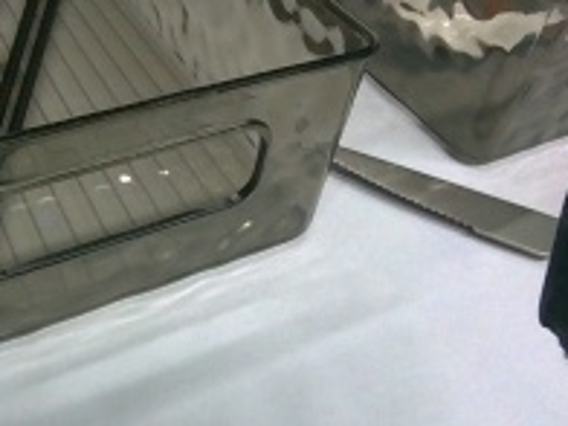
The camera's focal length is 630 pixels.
Estimate the camera's range to the point at (334, 73).
A. 34.1 cm
B. 17.1 cm
B

Need depth of the point at (85, 146) from the camera.
A. 25.9 cm
B. 48.9 cm
C. 13.7 cm
D. 92.5 cm
C

I'm trying to tell which is farther from the camera, the point at (7, 140) or the point at (117, 337).
A. the point at (117, 337)
B. the point at (7, 140)
A

Please report the distance between the lens and the point at (352, 88).
A. 3.9 cm
B. 8.4 cm
C. 39.0 cm
D. 18.1 cm
D

What's the range from the camera to the point at (331, 268)?
A. 22.0 cm
B. 35.7 cm
A

The point at (511, 369) — depth?
A. 13.2 cm
B. 20.7 cm
B

how far apart the point at (334, 73) and the point at (117, 337)
A. 9.8 cm
B. 2.8 cm
C. 5.2 cm
A

